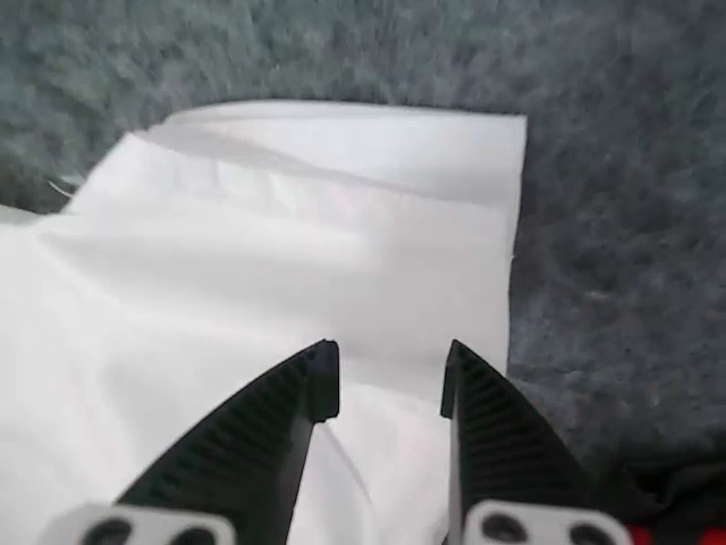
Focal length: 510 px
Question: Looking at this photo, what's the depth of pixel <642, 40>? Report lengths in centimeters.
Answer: 14.6

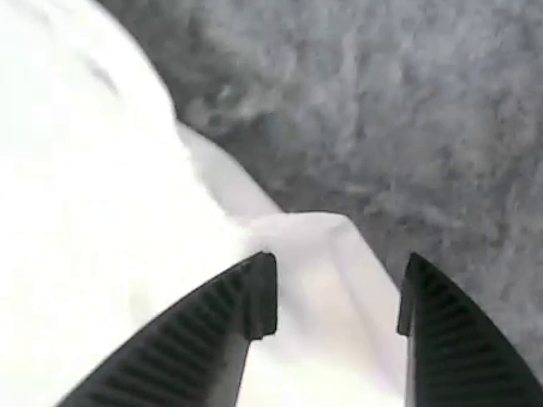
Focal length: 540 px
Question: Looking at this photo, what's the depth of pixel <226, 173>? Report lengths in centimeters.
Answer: 14.0

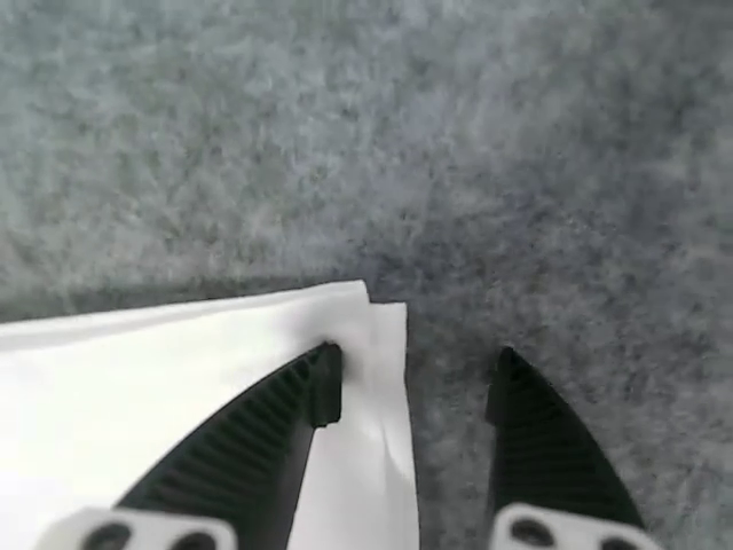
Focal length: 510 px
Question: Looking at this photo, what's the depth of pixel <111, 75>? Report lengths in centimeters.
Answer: 10.5

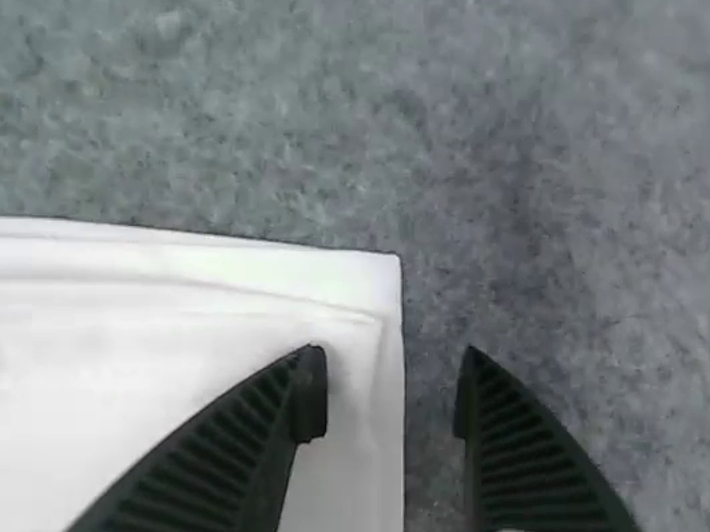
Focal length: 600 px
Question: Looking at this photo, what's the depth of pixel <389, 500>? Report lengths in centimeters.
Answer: 12.5

